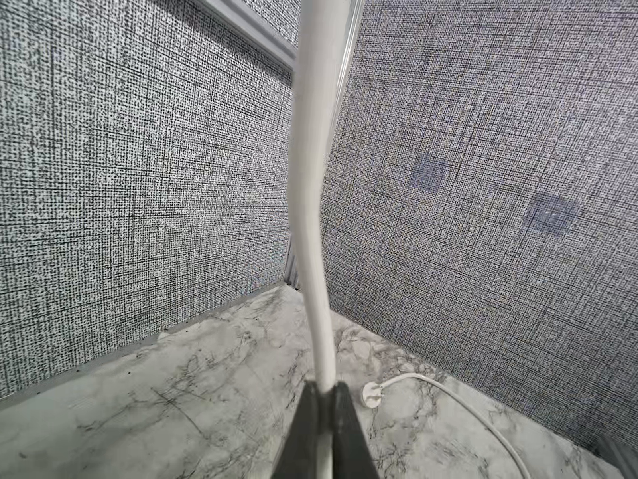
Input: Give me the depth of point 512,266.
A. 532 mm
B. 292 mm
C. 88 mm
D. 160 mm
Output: A
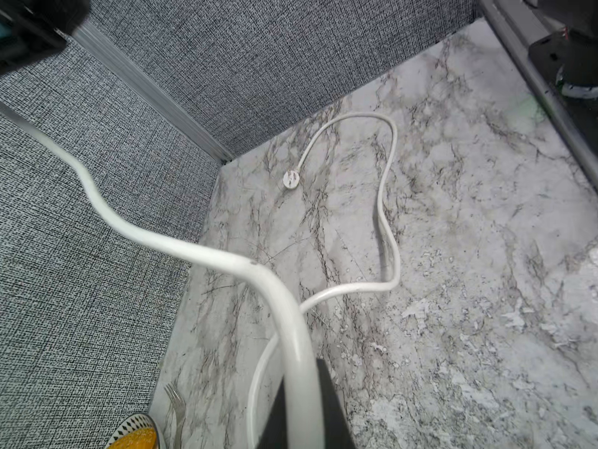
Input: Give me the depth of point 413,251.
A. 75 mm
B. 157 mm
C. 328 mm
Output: C
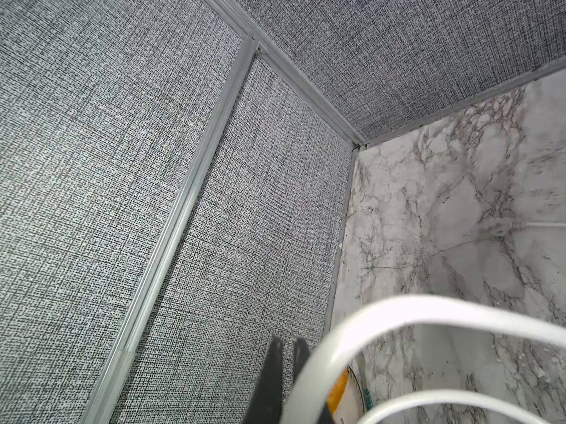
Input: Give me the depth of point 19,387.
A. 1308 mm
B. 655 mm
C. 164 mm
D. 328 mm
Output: D
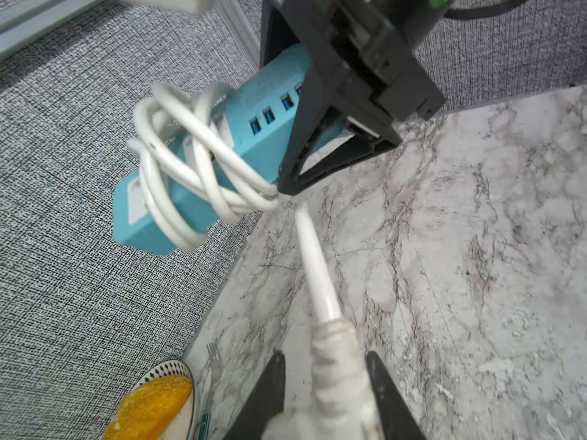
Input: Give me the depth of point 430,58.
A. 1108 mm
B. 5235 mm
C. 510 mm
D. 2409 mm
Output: C
